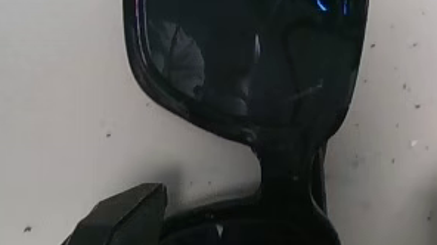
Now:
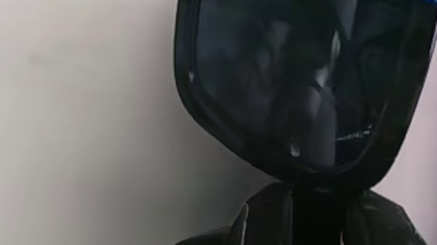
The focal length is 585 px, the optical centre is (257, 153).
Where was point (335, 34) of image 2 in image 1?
moved
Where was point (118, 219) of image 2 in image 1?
out of view
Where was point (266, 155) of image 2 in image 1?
moved
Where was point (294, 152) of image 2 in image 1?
moved
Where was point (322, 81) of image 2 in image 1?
moved
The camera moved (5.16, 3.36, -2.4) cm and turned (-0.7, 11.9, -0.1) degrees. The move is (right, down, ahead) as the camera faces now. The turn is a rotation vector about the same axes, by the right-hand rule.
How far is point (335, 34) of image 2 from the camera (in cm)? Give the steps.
In image 1: it moved, so can't triangulate
Estimated depth ≈ 11.3 cm
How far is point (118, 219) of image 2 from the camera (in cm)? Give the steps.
In image 1: out of view, so can't triangulate
Estimated depth ≈ 19.8 cm
